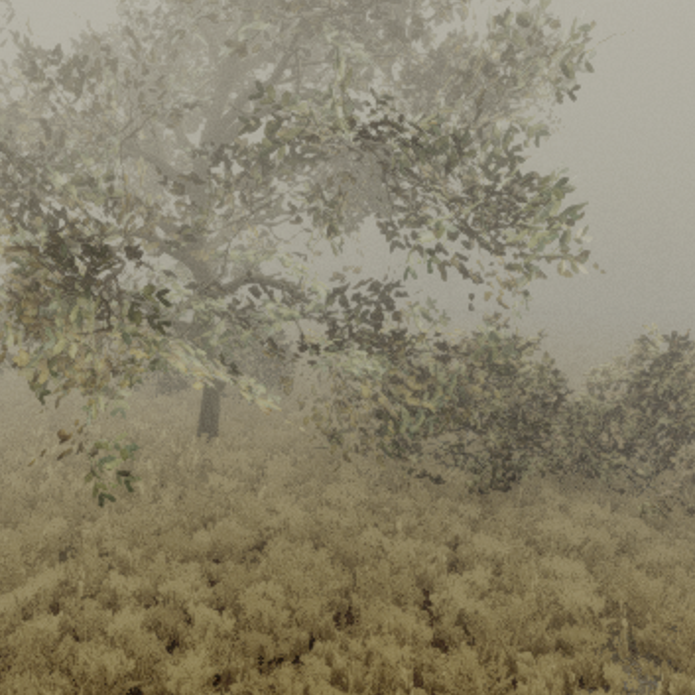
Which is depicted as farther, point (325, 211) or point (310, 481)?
point (310, 481)

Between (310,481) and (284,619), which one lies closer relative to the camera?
(284,619)

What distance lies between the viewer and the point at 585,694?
23.2 ft

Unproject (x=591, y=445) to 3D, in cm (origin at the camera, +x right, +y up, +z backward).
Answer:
(479, -193, -1398)

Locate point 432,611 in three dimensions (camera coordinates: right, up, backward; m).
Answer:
(1.06, -3.61, -9.31)

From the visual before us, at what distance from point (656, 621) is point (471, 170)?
652 centimetres

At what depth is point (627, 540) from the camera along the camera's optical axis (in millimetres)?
12241

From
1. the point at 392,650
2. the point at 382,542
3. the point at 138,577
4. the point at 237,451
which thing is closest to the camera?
the point at 392,650

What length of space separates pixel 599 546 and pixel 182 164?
13313 mm

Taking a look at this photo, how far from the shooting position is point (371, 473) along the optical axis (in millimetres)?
13818

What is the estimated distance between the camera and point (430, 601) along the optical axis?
376 inches

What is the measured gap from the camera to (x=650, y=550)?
10.7m

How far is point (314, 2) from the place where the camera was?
992 centimetres

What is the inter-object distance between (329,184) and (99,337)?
446 cm

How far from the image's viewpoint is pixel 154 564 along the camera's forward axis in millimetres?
8483

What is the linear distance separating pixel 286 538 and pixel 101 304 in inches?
197

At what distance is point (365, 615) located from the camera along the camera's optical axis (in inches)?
332

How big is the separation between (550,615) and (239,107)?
10215mm

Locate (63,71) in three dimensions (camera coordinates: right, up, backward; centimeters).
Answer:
(-432, 420, -875)

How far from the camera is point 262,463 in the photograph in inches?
546

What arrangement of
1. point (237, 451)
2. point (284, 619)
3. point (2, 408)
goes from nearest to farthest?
point (284, 619), point (237, 451), point (2, 408)

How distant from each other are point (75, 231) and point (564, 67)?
608 cm

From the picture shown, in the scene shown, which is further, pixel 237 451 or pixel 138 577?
pixel 237 451
